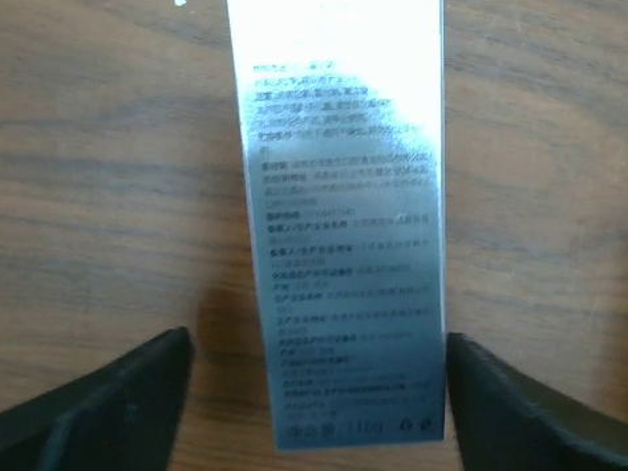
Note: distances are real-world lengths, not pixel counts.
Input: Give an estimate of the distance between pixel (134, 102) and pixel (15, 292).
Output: Looks like 6.9 cm.
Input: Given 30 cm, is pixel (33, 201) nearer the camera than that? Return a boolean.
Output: true
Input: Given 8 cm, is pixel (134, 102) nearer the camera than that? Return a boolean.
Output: false
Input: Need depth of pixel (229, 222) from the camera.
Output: Depth: 15.4 cm.
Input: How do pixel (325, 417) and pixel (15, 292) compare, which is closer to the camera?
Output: It's pixel (325, 417).
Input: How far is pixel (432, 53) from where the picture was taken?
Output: Depth: 10.7 cm.
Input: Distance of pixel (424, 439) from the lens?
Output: Roughly 12.6 cm.
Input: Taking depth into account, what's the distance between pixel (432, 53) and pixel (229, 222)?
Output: Just about 7.6 cm.
